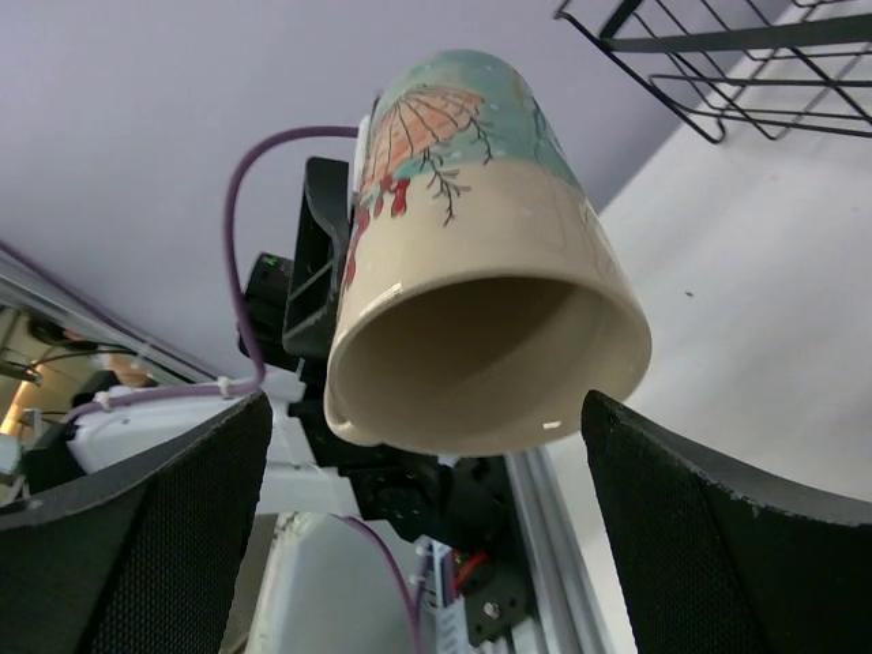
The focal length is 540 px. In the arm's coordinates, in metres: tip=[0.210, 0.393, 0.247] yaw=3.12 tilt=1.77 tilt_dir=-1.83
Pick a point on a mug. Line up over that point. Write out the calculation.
Mug: pixel (488, 307)
Where the gripper would land: (426, 402)
Error right in the picture ~ 0.014 m
Error up in the picture ~ 0.053 m
Picture right, in the arm's axes = (cos(yaw), sin(yaw)) = (cos(3.12), sin(3.12)) = (-1.000, 0.022)
Picture up, in the arm's axes = (-sin(yaw), cos(yaw)) = (-0.022, -1.000)
Move = error right * picture right + error up * picture up = 0.014 * (-1.000, 0.022) + 0.053 * (-0.022, -1.000) = (-0.015, -0.053) m
New position = tip + move = (0.210, 0.393) + (-0.015, -0.053) = (0.195, 0.340) m
Length of the move = sqrt((-0.015)**2 + (-0.053)**2) = 0.055 m
Lined up before moving (within 0.02 m)? 0.055 >= 0.02, so no
